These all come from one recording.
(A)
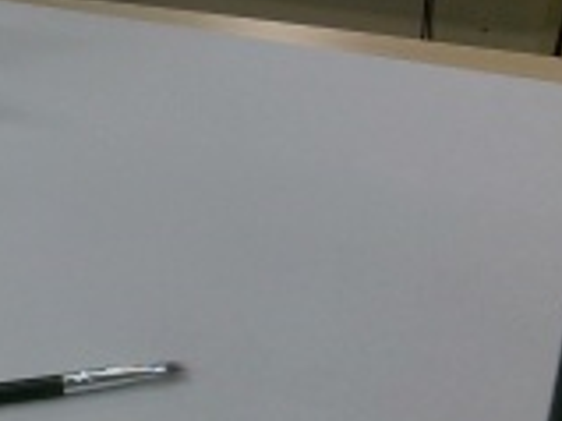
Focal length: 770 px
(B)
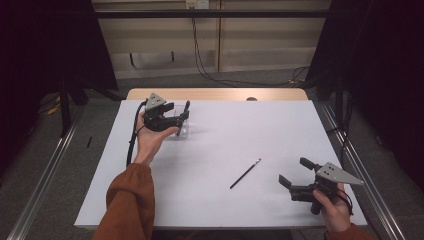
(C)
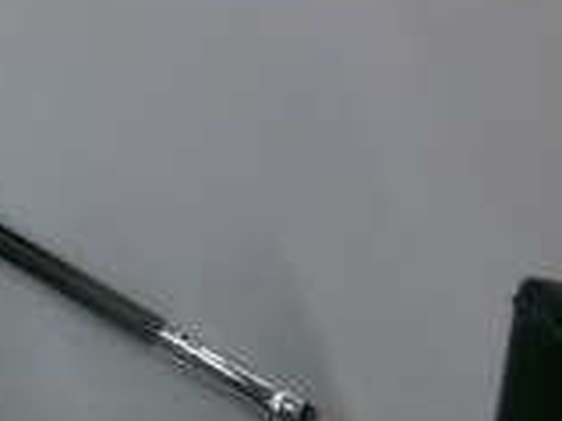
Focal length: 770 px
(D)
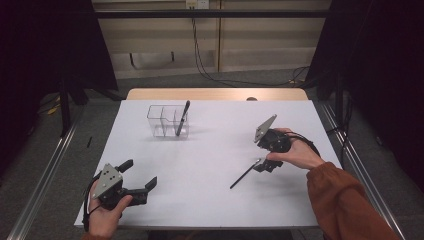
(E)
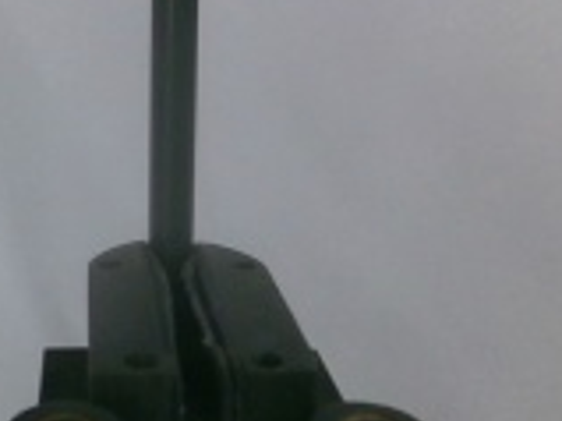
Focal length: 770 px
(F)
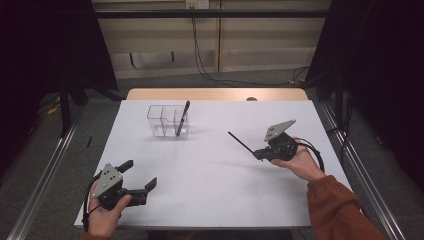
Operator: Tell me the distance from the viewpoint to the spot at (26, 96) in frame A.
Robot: 15.9 inches
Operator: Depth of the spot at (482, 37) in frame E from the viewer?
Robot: 8.4 inches
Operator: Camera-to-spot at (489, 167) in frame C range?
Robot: 6.7 inches
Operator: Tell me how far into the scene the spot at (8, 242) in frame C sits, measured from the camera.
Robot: 5.6 inches
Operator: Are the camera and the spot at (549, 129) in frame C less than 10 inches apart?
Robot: Yes
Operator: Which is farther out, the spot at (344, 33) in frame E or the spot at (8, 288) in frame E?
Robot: The spot at (344, 33) in frame E
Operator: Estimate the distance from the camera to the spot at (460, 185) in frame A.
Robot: 13.1 inches
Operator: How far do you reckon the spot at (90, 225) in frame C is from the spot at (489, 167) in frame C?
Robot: 3.2 inches
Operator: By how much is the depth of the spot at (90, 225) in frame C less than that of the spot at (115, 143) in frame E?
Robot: 1.1 inches
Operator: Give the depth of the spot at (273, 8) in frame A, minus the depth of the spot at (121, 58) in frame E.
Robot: 56.7 inches
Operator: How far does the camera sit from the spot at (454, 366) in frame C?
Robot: 6.3 inches
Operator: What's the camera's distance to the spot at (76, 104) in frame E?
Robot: 7.1 inches
